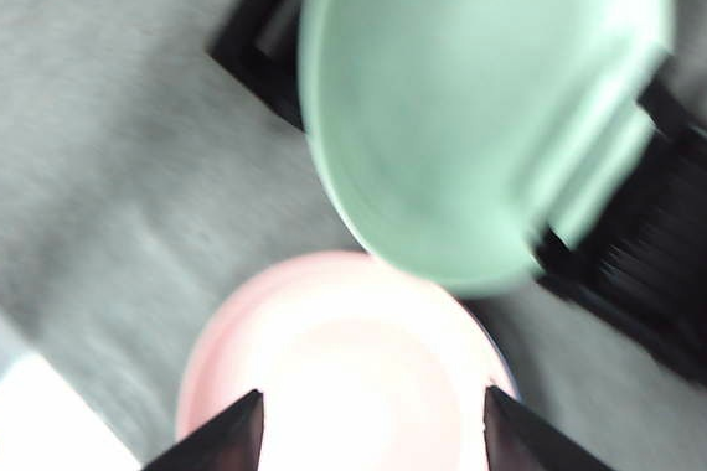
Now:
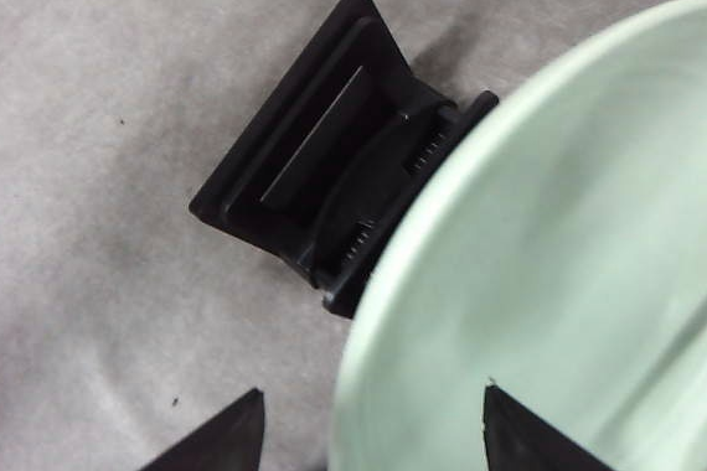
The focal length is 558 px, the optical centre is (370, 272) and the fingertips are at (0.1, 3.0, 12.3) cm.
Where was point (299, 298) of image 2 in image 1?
[292, 144]
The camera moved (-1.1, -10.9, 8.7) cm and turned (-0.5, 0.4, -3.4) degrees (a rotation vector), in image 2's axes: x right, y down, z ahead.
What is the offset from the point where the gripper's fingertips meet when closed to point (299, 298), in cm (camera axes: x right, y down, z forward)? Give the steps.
Match in image 1: (292, 144)
Lens distortion: small
Corrected for the turn = (292, 144) rotated by (0.5, -0.4, 3.4) degrees = (296, 134)
Parallax in y = 134 - 298 = -164 px
Pixels from centre = 134 - 272 = -138 px
Depth = (focal length * move down - pixels from centre * move ahead) / parallax = (558 * (-10.9) - (-138) * 8.7) / (-164) = (-6082.2 - (-1200.6)) / (-164) = -4881.6 / (-164) = 29.8 cm
Right of the camera = (x - centre x) * depth / focal length = (299 - 370) * 29.8 / 558 = -3.8 cm
Down from the camera = (y - centre y) * depth / focal length = (298 - 272) * 29.8 / 558 = 1.4 cm
Offset = (right, down, depth) - fingertips = (-3.8, 1.4, 29.8) - (0.1, 3.0, 12.3) = (-3.9, -1.6, 17.5) cm
Would closing now pinch that exact spot? no
